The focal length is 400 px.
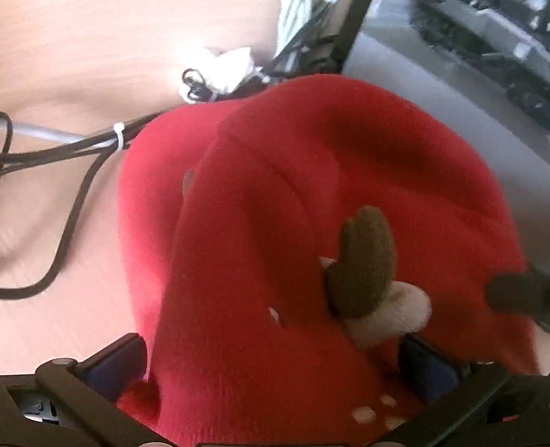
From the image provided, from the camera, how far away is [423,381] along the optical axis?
0.366 feet

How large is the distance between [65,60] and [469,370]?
10.75 inches

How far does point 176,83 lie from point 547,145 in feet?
1.00

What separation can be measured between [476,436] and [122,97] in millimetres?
302

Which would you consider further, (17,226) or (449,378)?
(17,226)

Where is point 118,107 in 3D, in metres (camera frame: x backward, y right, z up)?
(-0.283, -0.120, 0.091)

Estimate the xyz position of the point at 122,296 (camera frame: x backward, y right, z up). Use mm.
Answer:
(-209, -86, -40)

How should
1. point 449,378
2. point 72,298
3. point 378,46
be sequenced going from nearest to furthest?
point 449,378, point 72,298, point 378,46

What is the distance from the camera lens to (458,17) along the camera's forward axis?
26.3cm

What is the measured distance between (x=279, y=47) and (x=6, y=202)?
0.28 metres

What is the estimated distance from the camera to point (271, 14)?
1.101 feet

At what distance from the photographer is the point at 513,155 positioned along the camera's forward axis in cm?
27.7

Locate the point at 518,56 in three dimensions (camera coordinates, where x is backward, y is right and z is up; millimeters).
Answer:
(-246, 188, 131)

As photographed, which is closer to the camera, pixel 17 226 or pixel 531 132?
pixel 17 226

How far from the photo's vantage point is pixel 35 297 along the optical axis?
18.7 centimetres

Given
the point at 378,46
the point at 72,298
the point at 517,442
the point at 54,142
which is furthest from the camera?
the point at 378,46

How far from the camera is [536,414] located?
6.2cm

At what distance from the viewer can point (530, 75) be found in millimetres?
246

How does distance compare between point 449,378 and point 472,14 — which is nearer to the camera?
point 449,378

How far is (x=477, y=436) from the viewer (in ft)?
0.19

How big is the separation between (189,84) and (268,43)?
103 millimetres

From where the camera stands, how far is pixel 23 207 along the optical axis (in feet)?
0.72

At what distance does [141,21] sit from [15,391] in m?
0.25
